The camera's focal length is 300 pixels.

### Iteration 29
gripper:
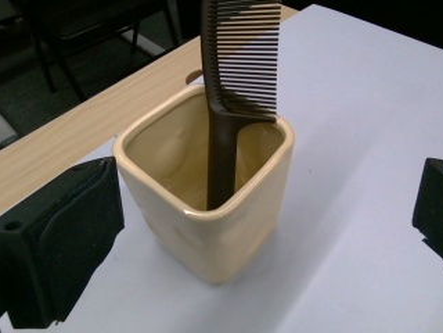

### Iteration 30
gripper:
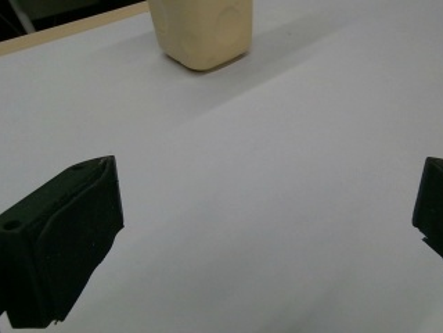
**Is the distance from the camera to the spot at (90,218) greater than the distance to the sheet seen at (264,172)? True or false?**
false

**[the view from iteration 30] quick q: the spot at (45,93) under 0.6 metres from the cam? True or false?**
true

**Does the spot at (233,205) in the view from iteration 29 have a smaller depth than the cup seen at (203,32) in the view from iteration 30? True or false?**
true

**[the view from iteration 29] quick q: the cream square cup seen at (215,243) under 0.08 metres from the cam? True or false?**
false

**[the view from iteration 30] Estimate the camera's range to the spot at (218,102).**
0.271 metres

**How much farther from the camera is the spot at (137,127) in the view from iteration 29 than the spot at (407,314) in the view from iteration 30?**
0.036 metres

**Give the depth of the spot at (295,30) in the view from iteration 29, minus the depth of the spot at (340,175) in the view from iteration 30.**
0.239 metres

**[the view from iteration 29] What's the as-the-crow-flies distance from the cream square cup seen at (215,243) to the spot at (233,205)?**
0.028 metres

